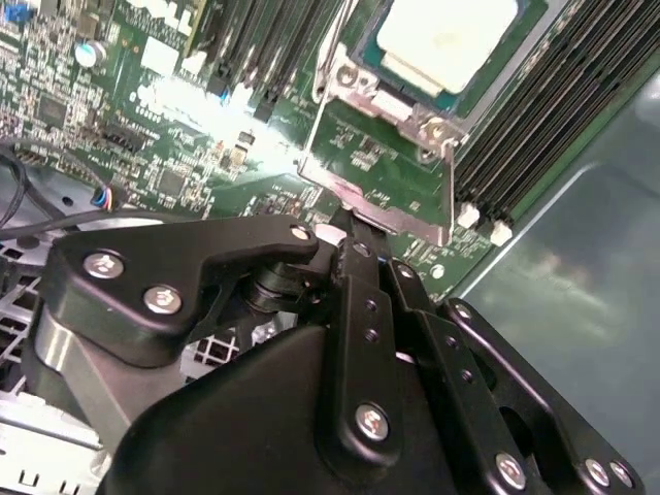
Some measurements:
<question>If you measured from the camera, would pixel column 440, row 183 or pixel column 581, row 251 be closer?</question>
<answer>pixel column 581, row 251</answer>
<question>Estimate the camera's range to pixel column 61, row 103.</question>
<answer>18.1 cm</answer>
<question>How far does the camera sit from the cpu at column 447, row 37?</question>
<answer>15.9 cm</answer>
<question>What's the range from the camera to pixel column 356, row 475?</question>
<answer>6.0 cm</answer>
